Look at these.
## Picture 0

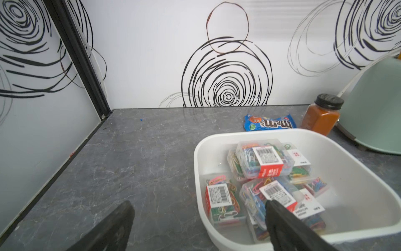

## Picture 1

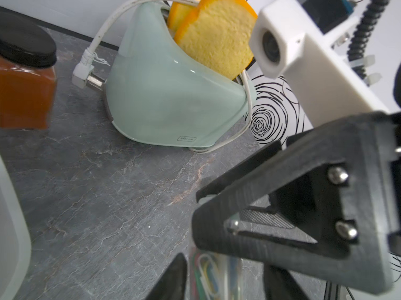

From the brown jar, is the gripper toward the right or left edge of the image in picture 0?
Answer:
left
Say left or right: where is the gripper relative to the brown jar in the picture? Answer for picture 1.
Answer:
right
